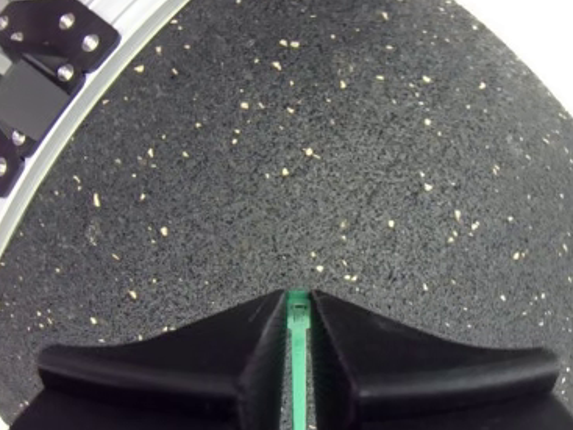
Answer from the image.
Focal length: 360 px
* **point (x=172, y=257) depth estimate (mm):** 241
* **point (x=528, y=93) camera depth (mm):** 251
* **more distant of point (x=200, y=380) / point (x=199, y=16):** point (x=199, y=16)
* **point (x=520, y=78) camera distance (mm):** 252
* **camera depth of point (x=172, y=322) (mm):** 240
